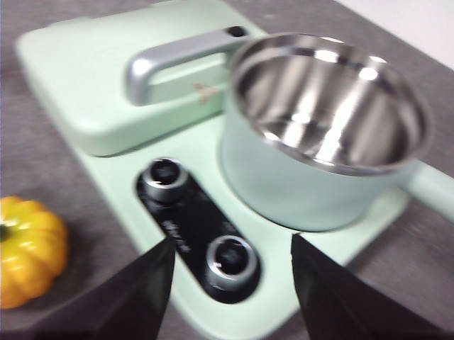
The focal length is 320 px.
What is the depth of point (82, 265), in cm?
27.8
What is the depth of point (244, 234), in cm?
25.7
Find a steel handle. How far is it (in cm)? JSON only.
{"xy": [161, 57], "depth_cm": 26.3}
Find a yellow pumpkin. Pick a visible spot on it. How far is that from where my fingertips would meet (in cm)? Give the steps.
Where the fingertips would meet: at (235, 245), depth ≈ 12.3 cm
Yellow pumpkin: at (33, 244), depth ≈ 23.4 cm
Forward = object depth - fingertip depth = 23.4 - 12.3 = 11.1 cm
Right of the fingertips ≈ -14.6 cm
Down from the fingertips ≈ 2.6 cm
Total distance = √(forward² + right² + down²) = √(11.1² + (-14.6)² + 2.6²) = 18.5 cm
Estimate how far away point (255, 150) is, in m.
0.226
